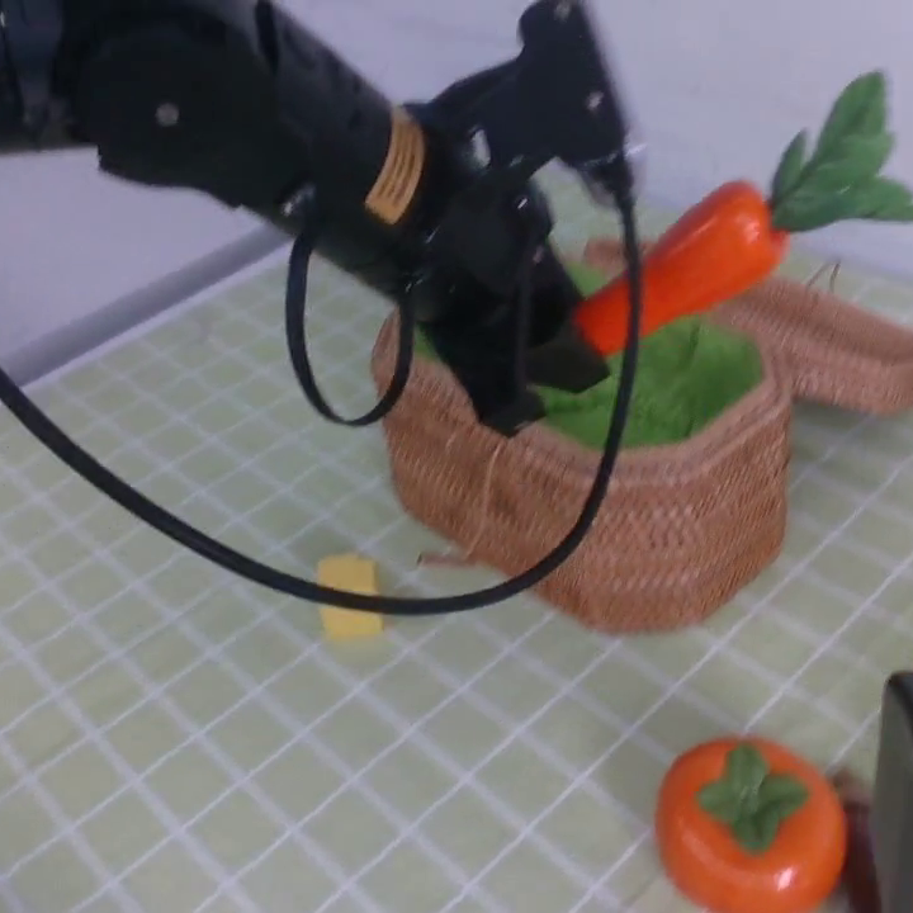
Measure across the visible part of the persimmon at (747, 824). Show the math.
Physical span ≈ 8.6 cm
Opposite edges: (656, 824), (846, 824)
Span in pixels = 846 - 656 = 190 px
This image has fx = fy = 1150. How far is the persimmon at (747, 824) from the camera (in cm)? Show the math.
Distance from the camera = focal length × physical span / span in pixels = 1150 × 8.6 / 190 = 52.1 cm
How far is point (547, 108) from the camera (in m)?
0.42
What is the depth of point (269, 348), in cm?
100.8
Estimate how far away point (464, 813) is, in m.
0.61
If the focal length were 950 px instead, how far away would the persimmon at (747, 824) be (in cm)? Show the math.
Distance from the camera = focal length × physical span / span in pixels = 950 × 8.6 / 190 = 43.0 cm
